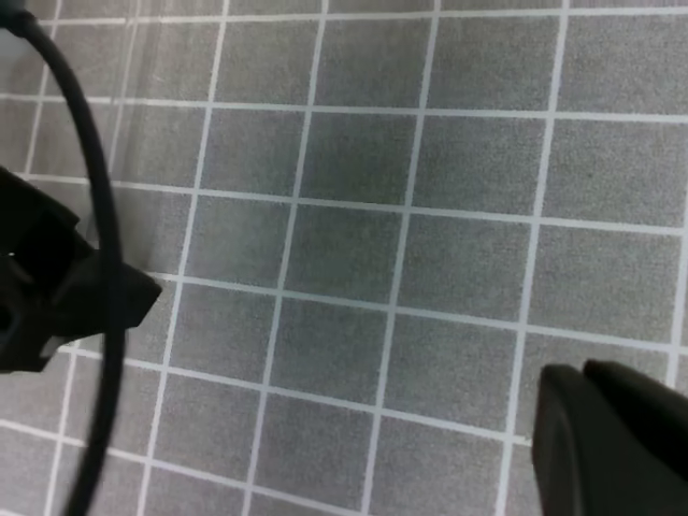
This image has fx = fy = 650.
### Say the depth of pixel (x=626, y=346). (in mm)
around 220 mm

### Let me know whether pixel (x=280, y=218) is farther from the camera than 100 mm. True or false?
true

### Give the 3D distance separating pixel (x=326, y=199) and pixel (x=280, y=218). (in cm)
around 2.1 cm

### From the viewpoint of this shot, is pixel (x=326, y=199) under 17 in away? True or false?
true

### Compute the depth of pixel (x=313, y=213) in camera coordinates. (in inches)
around 10.4 in

